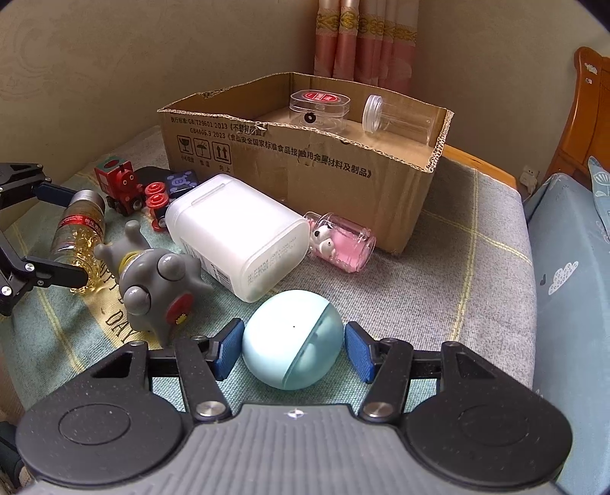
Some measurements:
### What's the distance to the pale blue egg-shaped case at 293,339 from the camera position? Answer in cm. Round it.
about 12 centimeters

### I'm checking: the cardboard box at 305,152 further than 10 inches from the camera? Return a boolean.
false

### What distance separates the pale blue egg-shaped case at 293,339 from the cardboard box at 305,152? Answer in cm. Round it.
about 13 centimeters

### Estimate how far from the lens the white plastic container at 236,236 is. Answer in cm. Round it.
about 16 centimeters

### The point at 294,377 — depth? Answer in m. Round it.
about 0.12 meters

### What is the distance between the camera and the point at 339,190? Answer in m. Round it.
about 0.19 meters

